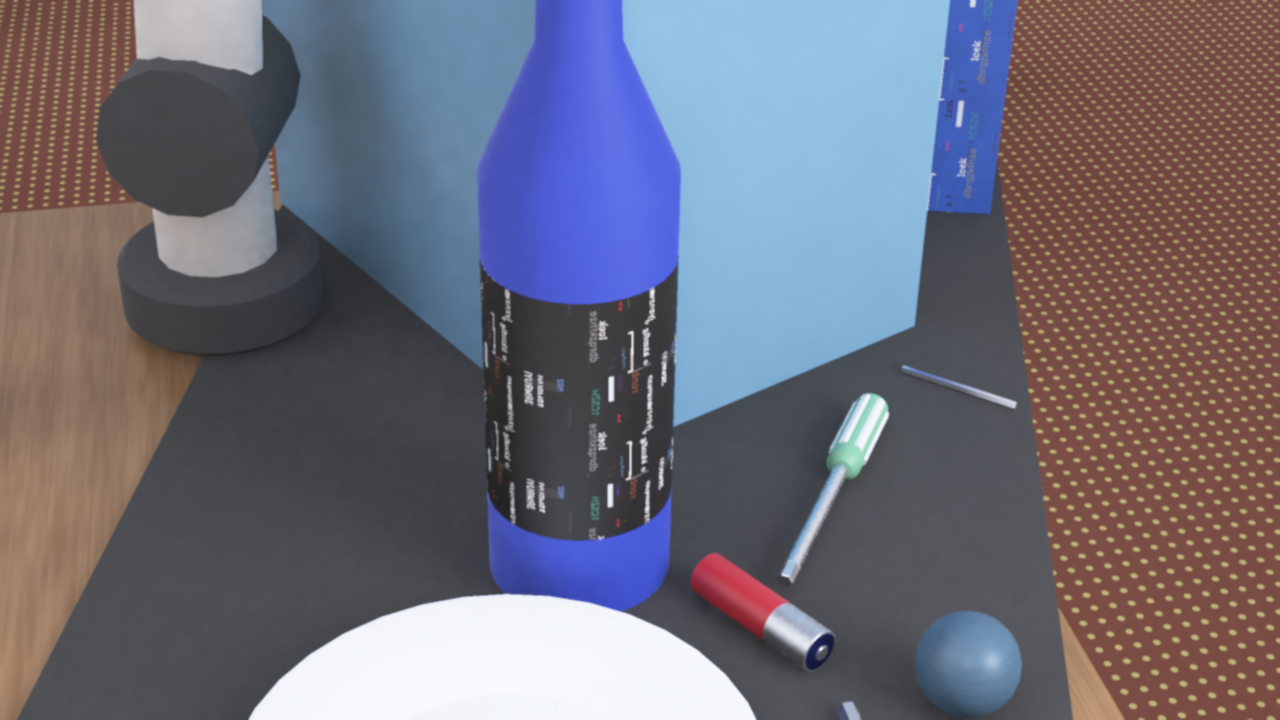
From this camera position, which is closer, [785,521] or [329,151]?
[785,521]

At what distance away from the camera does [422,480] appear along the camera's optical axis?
873mm

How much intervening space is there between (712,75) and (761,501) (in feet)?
0.618

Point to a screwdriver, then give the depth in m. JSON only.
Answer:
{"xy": [841, 468], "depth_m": 0.866}

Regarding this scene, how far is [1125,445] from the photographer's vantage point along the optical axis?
2297mm

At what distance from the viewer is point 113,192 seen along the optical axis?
2.780 metres

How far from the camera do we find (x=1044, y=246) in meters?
2.692

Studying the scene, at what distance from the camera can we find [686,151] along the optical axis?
0.835 meters

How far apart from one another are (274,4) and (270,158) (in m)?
1.901

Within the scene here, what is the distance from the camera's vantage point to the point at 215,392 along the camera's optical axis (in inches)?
36.57

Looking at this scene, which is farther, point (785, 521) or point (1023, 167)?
point (1023, 167)

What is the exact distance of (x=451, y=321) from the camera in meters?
0.961

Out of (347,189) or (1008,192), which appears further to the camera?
(1008,192)

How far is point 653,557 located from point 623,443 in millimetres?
68

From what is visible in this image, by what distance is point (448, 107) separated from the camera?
0.893m

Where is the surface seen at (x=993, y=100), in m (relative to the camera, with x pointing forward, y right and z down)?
(1.051, 0.190, -0.140)

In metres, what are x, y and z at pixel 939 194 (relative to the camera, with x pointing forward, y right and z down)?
(1.084, 0.166, -0.092)

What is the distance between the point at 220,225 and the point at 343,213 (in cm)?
9.9
